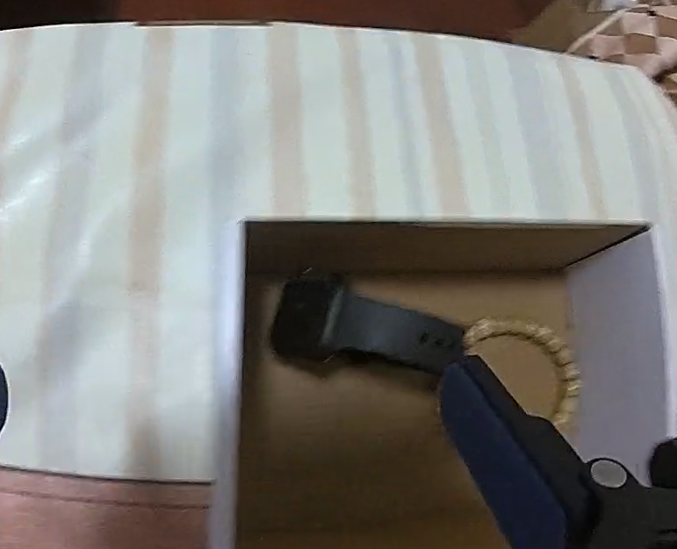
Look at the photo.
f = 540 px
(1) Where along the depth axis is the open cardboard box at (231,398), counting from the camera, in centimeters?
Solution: ~15.1 cm
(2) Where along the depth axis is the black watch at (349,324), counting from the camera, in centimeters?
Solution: ~18.4 cm
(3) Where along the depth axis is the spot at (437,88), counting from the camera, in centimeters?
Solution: ~27.2 cm
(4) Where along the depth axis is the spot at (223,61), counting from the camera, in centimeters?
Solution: ~24.9 cm
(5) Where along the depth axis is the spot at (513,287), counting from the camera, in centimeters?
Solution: ~25.4 cm
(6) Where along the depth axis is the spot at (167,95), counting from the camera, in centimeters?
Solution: ~23.9 cm
